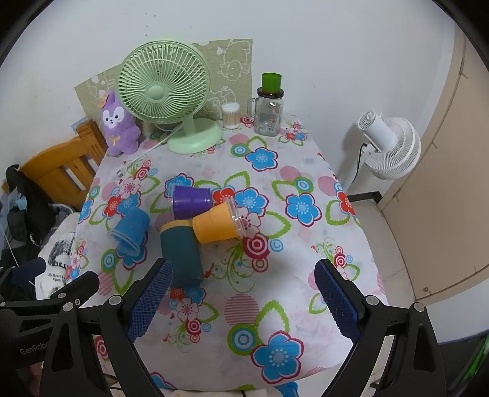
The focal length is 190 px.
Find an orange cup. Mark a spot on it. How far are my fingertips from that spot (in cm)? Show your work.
Where the fingertips would meet: at (244, 260), depth ≈ 12.9 cm
Orange cup: at (219, 223), depth ≈ 30.8 cm
Ahead = object depth − fingertip depth = 30.8 − 12.9 = 17.9 cm
Right of the fingertips ≈ -3.9 cm
Down from the fingertips ≈ -1.2 cm
Total distance = √(ahead² + right² + down²) = √(17.9² + (-3.9)² + (-1.2)²) = 18.4 cm
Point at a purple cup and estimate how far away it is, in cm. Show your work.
Pixel: (191, 202)
Opposite edges: (171, 202), (212, 202)
Size in pixels = 212 − 171 = 41 px
Actual size ≈ 7.7 cm
Distance from the camera = focal length × actual size ÷ size in pixels = 190 × 7.7 ÷ 41 = 35.7 cm
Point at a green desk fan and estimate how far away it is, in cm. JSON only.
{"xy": [163, 81], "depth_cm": 28.5}
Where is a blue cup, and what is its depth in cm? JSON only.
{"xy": [128, 233], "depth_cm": 29.8}
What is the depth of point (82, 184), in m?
0.659
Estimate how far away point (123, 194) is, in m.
0.430
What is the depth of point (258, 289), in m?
0.302
